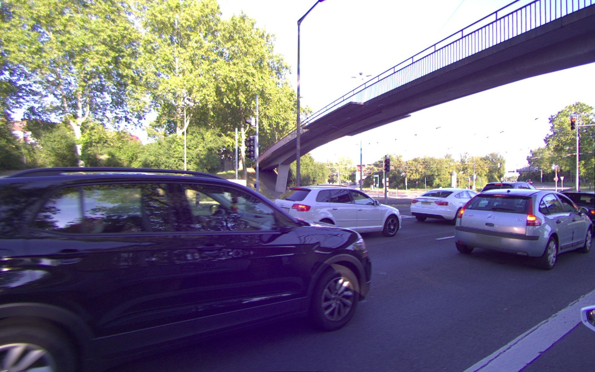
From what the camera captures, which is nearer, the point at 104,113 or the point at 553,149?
the point at 104,113

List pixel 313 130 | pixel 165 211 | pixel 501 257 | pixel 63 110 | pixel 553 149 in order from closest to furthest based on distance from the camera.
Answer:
pixel 165 211
pixel 501 257
pixel 313 130
pixel 63 110
pixel 553 149

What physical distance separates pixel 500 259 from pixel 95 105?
43399 mm

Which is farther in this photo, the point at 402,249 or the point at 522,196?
the point at 402,249

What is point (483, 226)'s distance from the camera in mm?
6234

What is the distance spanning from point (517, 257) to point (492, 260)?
84 centimetres

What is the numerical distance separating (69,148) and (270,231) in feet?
133

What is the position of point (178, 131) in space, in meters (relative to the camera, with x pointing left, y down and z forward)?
(15.39, -6.92, 38.73)

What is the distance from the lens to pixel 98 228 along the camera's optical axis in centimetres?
230

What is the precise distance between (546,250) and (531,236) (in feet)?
1.14

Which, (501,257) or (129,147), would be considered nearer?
(501,257)

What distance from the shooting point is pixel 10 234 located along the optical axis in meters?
1.83

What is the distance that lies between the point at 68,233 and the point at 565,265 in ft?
27.1

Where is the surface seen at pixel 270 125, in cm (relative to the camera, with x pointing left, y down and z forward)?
(471, -953, 4828)

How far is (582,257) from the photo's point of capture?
22.4 ft

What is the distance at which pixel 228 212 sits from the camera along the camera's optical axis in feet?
11.2

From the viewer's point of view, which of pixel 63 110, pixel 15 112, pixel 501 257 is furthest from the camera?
pixel 63 110

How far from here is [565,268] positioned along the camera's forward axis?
5933 millimetres

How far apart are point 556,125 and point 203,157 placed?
7129 centimetres

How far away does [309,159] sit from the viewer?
5256 centimetres

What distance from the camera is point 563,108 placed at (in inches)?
2500

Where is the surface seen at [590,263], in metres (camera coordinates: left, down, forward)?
(-6.07, 1.51, 6.38)

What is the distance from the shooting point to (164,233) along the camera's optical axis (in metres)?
3.10
